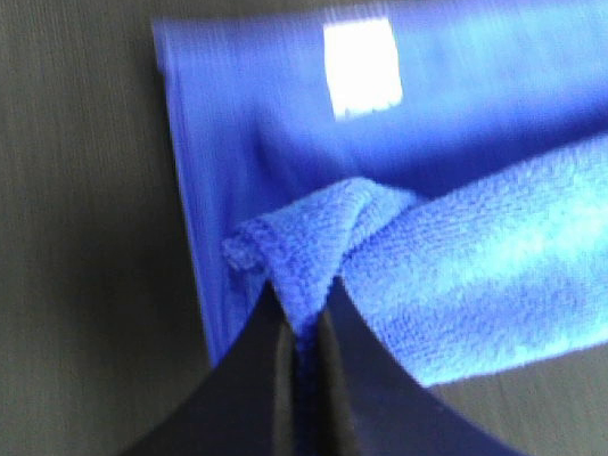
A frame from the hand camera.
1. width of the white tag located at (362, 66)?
2.6 cm.
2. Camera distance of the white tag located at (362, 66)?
19.1 cm.
